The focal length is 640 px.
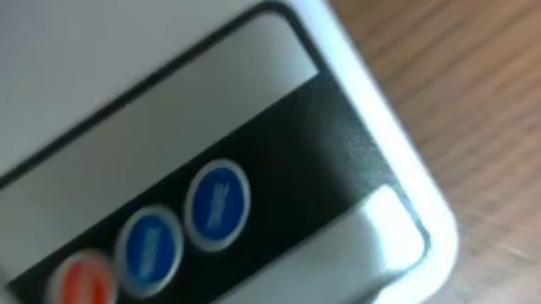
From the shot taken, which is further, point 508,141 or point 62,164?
point 508,141

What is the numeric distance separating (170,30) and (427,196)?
0.05 metres

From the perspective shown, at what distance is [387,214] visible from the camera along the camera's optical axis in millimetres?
115

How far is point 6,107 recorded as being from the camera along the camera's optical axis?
105 millimetres

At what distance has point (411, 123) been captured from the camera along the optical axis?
0.13 metres

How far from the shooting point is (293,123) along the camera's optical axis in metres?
0.11

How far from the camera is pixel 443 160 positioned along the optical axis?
133 millimetres

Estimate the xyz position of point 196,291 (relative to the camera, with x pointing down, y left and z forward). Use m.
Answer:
(0.025, 0.013, 0.113)

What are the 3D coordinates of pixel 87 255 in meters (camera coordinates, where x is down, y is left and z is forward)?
(0.018, 0.031, 0.110)

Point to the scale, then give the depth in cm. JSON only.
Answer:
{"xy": [105, 70], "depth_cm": 10.6}

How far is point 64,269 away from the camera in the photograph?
0.11m

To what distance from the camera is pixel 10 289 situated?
10.9cm

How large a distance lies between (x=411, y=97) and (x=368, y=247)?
35mm

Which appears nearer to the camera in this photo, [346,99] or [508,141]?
[346,99]

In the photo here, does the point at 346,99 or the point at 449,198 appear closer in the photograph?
the point at 346,99

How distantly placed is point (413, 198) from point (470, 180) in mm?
24

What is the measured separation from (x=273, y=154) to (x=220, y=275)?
2.3 centimetres

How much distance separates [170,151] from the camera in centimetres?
10.9
